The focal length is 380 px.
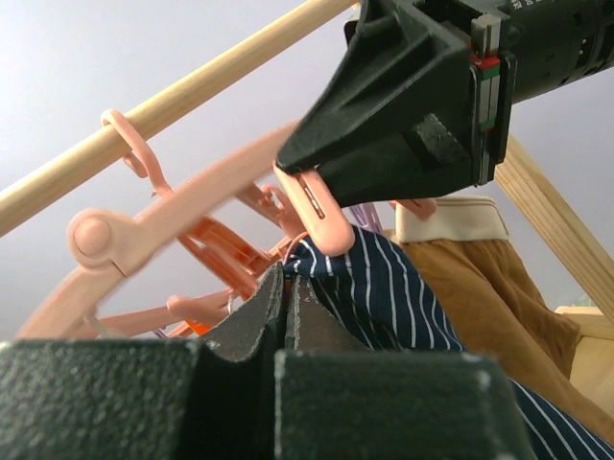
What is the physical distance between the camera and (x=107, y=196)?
607mm

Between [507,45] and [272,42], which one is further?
[272,42]

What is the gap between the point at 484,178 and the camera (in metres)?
0.179

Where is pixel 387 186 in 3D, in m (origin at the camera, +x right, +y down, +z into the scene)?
(0.036, -0.021, 0.168)

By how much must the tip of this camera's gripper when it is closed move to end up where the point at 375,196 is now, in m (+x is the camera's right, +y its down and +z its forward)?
(0.038, -0.034, 0.022)

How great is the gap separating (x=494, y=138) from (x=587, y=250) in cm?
34.5

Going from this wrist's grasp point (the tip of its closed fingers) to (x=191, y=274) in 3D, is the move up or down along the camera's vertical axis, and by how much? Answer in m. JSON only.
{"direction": "down", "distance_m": 0.051}

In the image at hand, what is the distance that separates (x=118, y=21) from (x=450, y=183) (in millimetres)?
657

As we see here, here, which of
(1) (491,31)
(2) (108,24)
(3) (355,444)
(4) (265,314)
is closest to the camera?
(3) (355,444)

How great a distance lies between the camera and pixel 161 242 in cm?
15.6

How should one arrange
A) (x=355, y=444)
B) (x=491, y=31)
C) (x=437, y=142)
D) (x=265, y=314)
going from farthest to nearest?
(x=437, y=142) > (x=491, y=31) > (x=265, y=314) > (x=355, y=444)

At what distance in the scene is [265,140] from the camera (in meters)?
0.167

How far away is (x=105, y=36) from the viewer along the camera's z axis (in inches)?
23.89

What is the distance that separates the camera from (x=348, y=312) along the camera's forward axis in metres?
0.137

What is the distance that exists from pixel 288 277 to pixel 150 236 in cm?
6.3

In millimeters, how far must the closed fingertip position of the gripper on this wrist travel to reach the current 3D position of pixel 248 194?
51

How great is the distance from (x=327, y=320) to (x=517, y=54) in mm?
148

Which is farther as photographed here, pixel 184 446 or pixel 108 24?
pixel 108 24

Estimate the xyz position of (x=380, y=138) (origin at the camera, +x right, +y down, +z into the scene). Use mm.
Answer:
(30, -38, 151)

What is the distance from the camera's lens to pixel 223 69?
354 millimetres

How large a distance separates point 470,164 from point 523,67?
47 millimetres

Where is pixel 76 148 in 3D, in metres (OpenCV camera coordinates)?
(-0.195, -0.072, 0.315)

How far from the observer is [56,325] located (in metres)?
0.153

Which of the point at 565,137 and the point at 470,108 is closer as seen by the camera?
the point at 470,108

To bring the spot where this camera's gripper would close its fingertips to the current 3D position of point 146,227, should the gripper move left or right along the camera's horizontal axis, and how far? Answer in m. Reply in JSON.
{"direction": "left", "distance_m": 0.060}

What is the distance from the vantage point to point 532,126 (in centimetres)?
61.0

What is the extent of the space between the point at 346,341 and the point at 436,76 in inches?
4.17
